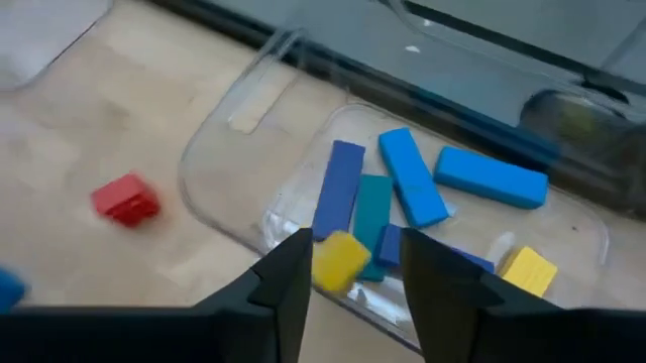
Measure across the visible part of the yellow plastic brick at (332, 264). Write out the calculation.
Physical size ≈ 2.8 cm
Opposite edges: (317, 287), (353, 236)
Size in the image = sqrt((353 - 317)^2 + (287 - 236)^2) = 62 px
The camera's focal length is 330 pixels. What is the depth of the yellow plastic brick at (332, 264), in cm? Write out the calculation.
Distance from the camera = focal length * physical size / size in the image = 330 * 2.8 / 62 = 14.9 cm
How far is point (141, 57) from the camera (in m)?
0.315
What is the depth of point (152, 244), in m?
0.243
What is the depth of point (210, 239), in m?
0.243
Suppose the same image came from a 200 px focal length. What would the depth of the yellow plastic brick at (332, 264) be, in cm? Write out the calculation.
Distance from the camera = focal length * physical size / size in the image = 200 * 2.8 / 62 = 9.0 cm
